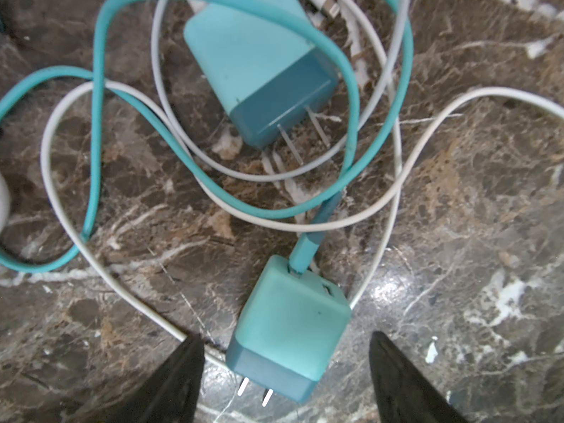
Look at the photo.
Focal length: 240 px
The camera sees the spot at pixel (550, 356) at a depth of 12.7 centimetres.
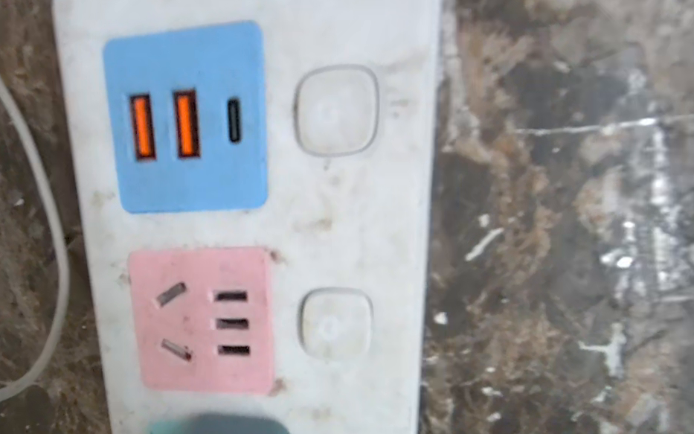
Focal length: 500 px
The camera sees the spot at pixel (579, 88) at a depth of 13.7 centimetres.
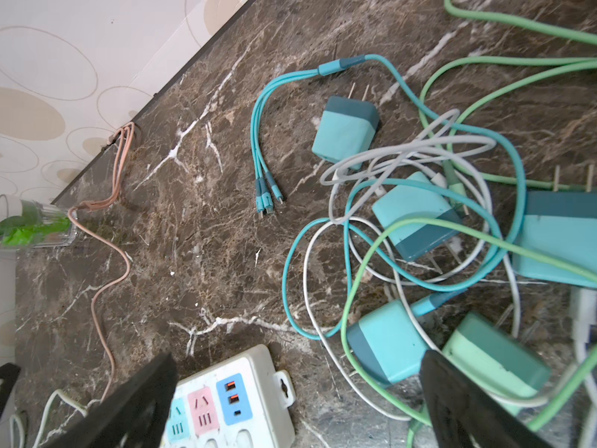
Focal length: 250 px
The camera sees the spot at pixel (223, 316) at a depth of 27.1 centimetres.
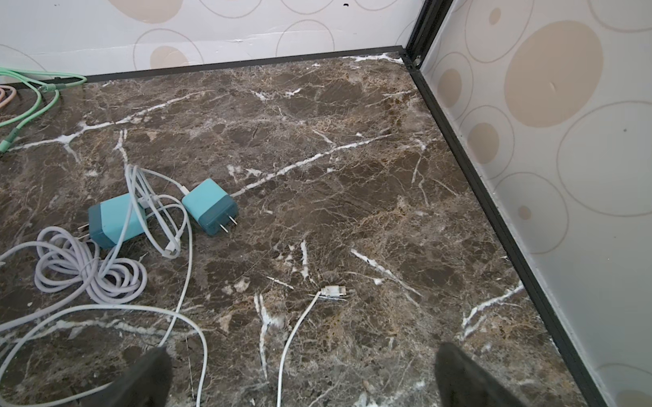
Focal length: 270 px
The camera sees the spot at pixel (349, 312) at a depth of 27.7 centimetres.
